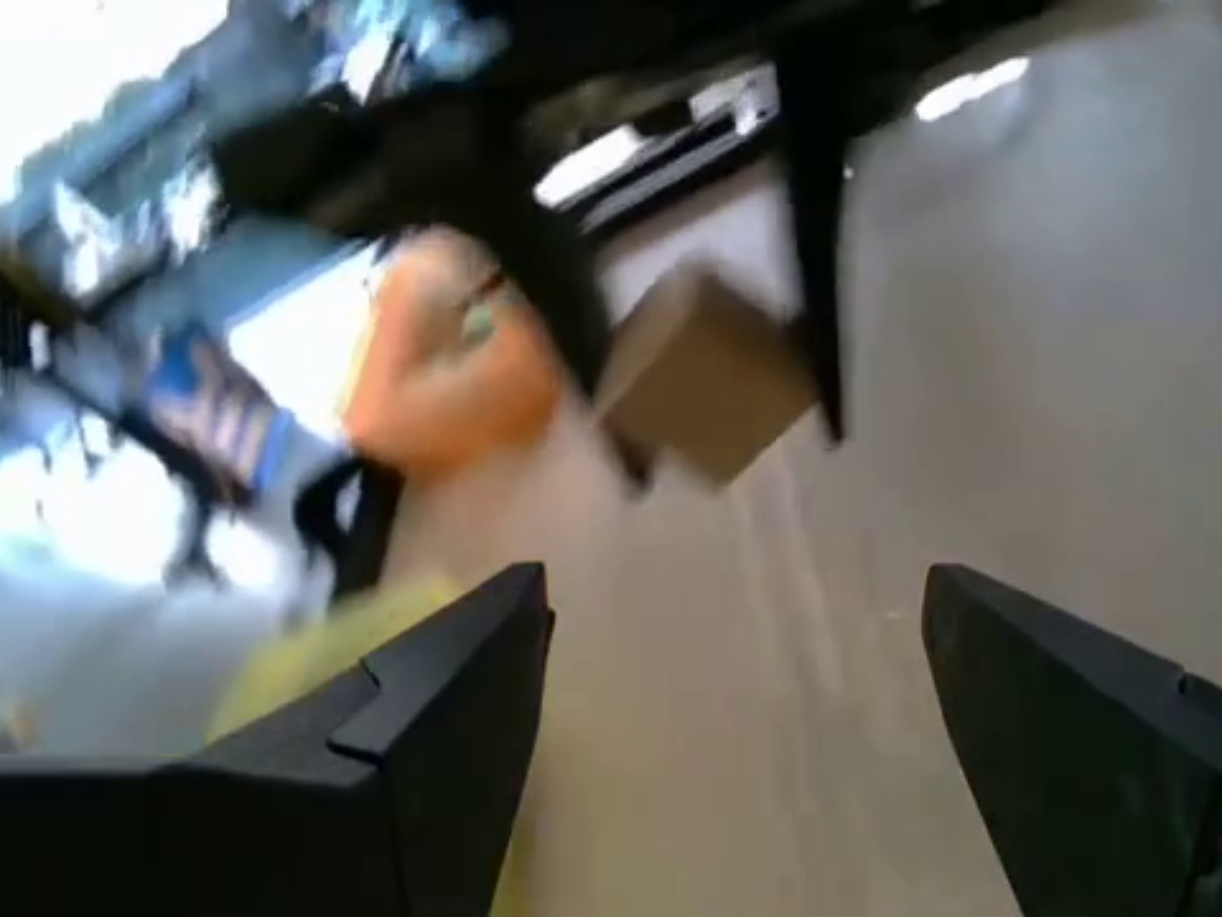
<question>Before I pick it up, is the tan cube wider than 2 cm?</question>
<answer>yes</answer>
<question>Camera distance of the tan cube (centimetres)?</question>
<answer>15.8</answer>
